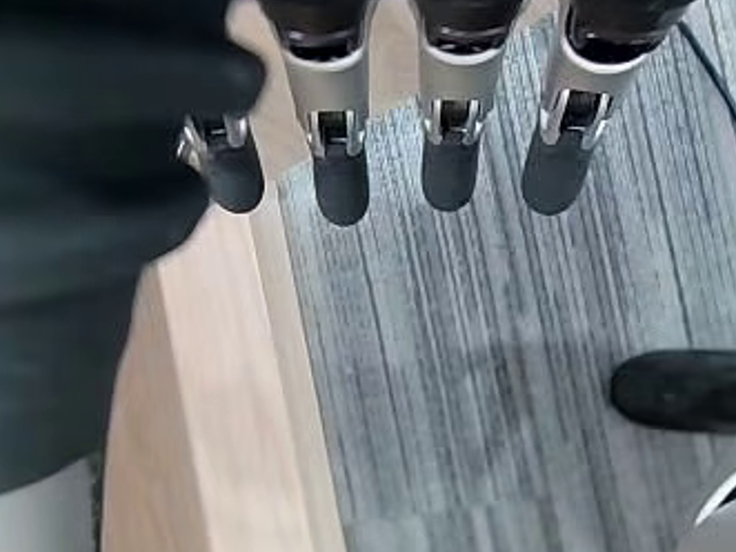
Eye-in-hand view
1. I'd like the distance from the camera to the spot at (199, 94).
[1] 1.5 centimetres [2] 6.3 centimetres [3] 3.9 centimetres [4] 2.4 centimetres
2
2. Determine the distance from the spot at (199, 94) to the spot at (323, 495).
[1] 63.3 centimetres [2] 121.9 centimetres
1
3. Depth reading at the spot at (323, 495)?
[1] 93.3 centimetres [2] 65.4 centimetres [3] 32.1 centimetres [4] 45.8 centimetres
2
4. What is the distance between the camera and the spot at (679, 397)?
[1] 56.0 centimetres [2] 35.8 centimetres [3] 22.9 centimetres [4] 14.7 centimetres
1
5. More than 100 centimetres between the camera and the spot at (272, 408)?
[1] No [2] Yes
1
6. Along the viewing direction, how far away is the spot at (708, 205)?
[1] 29.2 centimetres [2] 59.5 centimetres
2
7. Camera-to-spot at (294, 495) range?
[1] 109.6 centimetres [2] 62.8 centimetres [3] 191.2 centimetres
2
